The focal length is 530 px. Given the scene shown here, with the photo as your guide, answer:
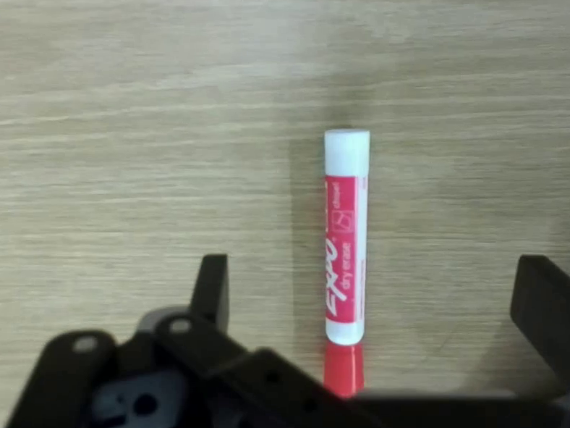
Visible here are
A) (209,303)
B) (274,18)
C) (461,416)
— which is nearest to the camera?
(461,416)

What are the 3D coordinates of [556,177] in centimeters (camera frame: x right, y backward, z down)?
(11.1, -22.2, -1.5)

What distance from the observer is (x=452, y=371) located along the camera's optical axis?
24.3 cm

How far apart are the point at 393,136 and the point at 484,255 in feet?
0.21

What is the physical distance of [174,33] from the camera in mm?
215

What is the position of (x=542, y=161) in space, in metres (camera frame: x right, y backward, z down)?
(0.105, -0.221, -0.021)

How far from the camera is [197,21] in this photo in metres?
0.21

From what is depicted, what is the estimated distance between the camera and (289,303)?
0.24 m

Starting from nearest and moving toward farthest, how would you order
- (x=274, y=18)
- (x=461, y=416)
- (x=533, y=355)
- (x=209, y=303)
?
1. (x=461, y=416)
2. (x=209, y=303)
3. (x=274, y=18)
4. (x=533, y=355)

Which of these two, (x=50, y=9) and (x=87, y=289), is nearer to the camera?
(x=50, y=9)

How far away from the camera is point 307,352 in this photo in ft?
0.80

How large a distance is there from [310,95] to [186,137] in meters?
0.06

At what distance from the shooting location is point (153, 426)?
116 millimetres

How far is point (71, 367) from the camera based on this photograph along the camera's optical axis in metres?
0.10

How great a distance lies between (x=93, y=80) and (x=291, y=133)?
0.09m

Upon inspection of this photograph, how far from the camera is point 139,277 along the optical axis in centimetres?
23.9

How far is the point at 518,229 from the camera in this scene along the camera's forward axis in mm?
227

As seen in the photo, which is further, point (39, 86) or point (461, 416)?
point (39, 86)

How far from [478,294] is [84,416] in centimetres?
18.8

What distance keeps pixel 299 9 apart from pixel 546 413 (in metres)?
0.17

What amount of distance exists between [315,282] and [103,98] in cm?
12.0

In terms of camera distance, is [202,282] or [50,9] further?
[50,9]

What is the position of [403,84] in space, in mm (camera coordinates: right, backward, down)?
(48, -216, -52)
